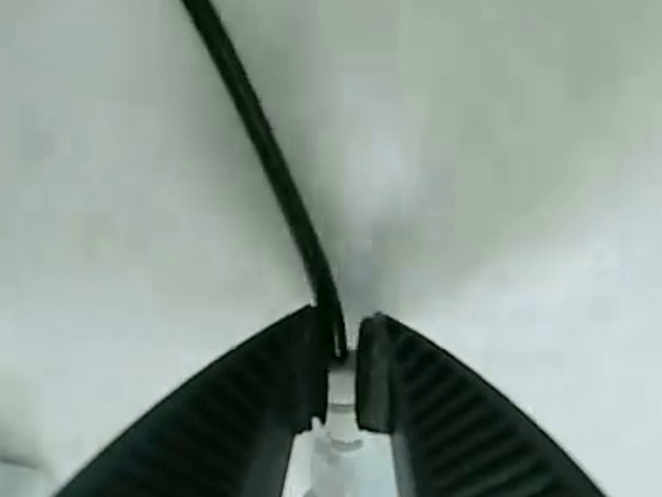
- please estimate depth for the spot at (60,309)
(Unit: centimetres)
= 15.6
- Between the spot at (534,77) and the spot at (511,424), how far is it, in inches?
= 2.0
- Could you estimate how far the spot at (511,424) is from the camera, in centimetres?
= 10.1
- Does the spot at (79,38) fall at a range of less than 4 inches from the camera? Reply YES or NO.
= NO
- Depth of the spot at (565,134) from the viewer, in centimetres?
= 11.5
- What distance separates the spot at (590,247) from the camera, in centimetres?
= 12.4
